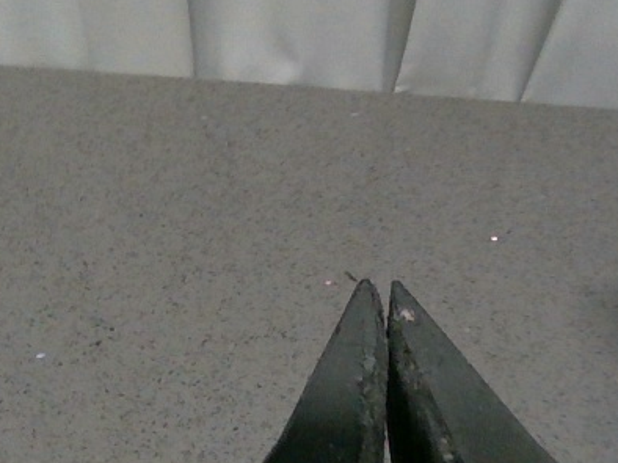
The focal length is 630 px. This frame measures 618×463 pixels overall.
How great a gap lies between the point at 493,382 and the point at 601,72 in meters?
0.349

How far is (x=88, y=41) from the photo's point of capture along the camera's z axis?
1.915 ft

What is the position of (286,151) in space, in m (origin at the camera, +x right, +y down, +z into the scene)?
(-0.019, -0.068, 0.530)

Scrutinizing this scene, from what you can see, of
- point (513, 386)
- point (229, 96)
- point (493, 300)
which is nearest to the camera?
point (513, 386)

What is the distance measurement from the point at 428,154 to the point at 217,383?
10.94 inches

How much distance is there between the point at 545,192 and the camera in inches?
20.00

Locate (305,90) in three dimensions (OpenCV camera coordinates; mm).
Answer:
(-4, -137, 600)

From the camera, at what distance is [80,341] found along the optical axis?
1.252 feet

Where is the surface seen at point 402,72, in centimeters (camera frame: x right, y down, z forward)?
(9.0, -15.2, 59.2)

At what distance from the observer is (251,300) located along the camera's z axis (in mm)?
410

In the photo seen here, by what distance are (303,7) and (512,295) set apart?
0.311 meters

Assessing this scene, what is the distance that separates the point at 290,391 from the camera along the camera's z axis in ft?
1.197

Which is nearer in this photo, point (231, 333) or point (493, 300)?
point (231, 333)

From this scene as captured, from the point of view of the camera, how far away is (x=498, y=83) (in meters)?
0.599

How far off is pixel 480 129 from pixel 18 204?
1.298 ft

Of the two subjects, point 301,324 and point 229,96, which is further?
point 229,96

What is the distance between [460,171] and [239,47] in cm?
24.1

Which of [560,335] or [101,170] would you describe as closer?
[560,335]

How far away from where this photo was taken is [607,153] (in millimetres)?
554

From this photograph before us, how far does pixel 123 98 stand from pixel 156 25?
0.074 metres

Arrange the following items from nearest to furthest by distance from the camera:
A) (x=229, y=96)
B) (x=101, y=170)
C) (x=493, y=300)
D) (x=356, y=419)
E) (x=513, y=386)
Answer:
(x=356, y=419)
(x=513, y=386)
(x=493, y=300)
(x=101, y=170)
(x=229, y=96)

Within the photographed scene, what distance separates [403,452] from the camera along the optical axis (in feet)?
0.276

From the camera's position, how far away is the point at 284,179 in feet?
1.647
